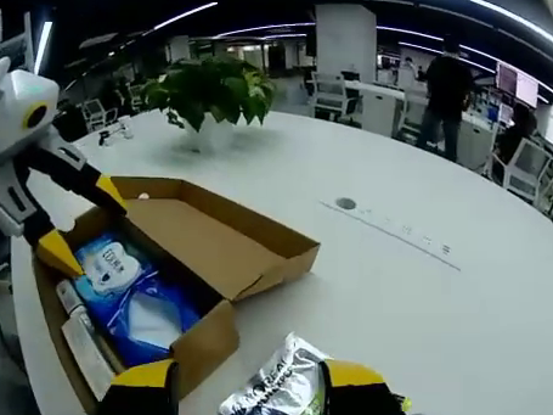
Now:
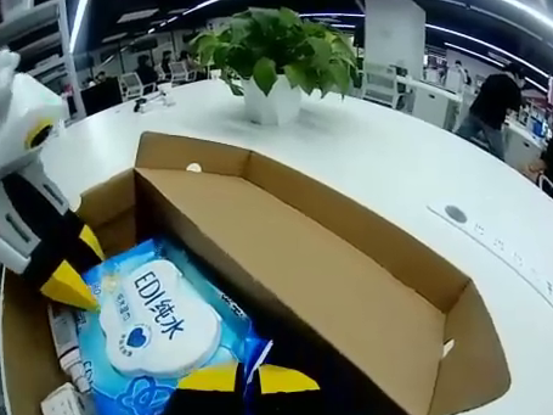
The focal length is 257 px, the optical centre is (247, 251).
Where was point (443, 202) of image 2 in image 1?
[335, 196]
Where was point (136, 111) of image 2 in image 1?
[101, 144]
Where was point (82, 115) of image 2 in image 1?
hidden
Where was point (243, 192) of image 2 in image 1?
[174, 209]
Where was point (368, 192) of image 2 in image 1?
[271, 198]
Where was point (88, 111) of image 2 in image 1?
hidden
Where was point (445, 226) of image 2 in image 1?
[331, 214]
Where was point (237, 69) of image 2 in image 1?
[176, 109]
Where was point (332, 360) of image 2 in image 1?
[193, 277]
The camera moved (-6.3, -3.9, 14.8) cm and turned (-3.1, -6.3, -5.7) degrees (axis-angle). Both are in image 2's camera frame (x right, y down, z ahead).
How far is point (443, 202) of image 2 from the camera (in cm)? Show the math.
In image 1: (335, 196)
Lens distortion: too large to triangulate
Estimated depth ≈ 31.0 cm
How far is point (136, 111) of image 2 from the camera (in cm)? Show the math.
In image 1: (101, 144)
Lens distortion: too large to triangulate
Estimated depth ≈ 90.4 cm
